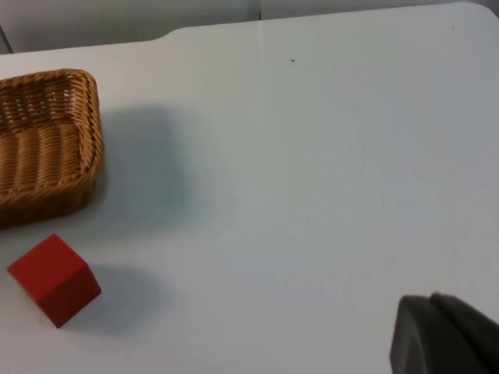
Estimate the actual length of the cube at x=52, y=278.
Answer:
2.7 inches
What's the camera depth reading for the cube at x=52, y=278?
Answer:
15.5 inches
